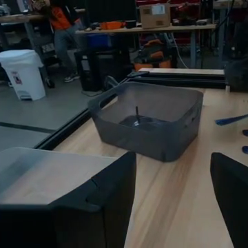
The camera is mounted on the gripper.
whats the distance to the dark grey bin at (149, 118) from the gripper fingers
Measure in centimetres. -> 42cm
